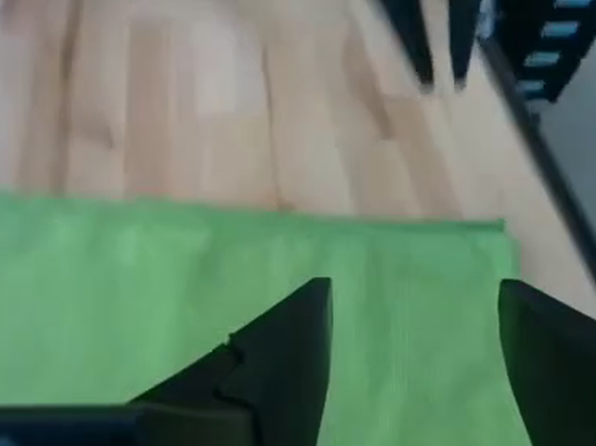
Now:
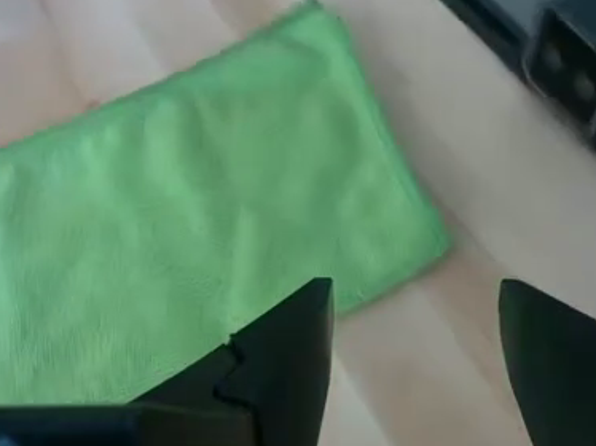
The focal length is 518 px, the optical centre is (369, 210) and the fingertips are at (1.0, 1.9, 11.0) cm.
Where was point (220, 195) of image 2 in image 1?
[381, 350]
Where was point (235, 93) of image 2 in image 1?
[416, 265]
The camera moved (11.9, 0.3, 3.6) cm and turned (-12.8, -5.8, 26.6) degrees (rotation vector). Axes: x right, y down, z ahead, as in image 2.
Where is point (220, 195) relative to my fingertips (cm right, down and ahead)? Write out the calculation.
In image 1: (381, 350)
Lens distortion: small
With the camera's turn undone = (381, 350) rotated by (12.8, 5.8, -26.6) degrees = (465, 204)
Disparity in x = 465 - 220 = 245 px
Pixels from centre = 465 - 369 = 96 px
Depth = (focal length × move right - pixels from centre × move ahead) / disparity = (518 × 11.9 - 96 × 3.6) / 245 = (6164.2 - 345.6) / 245 = 5818.6 / 245 = 23.7 cm
Right of the camera = (x - centre x) × depth / focal length = (220 - 369) × 23.7 / 518 = -6.8 cm
Down from the camera = (y - centre y) × depth / focal length = (195 - 210) × 23.7 / 518 = -0.7 cm
From the fingertips = (right, down, depth) - fingertips = (-6.8, -0.7, 23.7) - (1.0, 1.9, 11.0) = (-7.8, -2.6, 12.7) cm
Would closing now pinch that exact spot? no
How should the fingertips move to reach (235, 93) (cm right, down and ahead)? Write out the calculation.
In image 1: (416, 265)
Lens distortion: small
With the camera's turn undone = (416, 265) rotated by (12.8, 5.8, -26.6) degrees = (462, 113)
Disparity in x = 462 - 235 = 227 px
Pixels from centre = 462 - 369 = 93 px
Depth = (focal length × move right - pixels from centre × move ahead) / disparity = (518 × 11.9 - 93 × 3.6) / 227 = (6164.2 - 334.8) / 227 = 5829.4 / 227 = 25.7 cm
Right of the camera = (x - centre x) × depth / focal length = (235 - 369) × 25.7 / 518 = -6.6 cm
Down from the camera = (y - centre y) × depth / focal length = (93 - 210) × 25.7 / 518 = -5.8 cm
From the fingertips = (right, down, depth) - fingertips = (-6.6, -5.8, 25.7) - (1.0, 1.9, 11.0) = (-7.6, -7.7, 14.7) cm
Would closing now pinch that exact spot? no
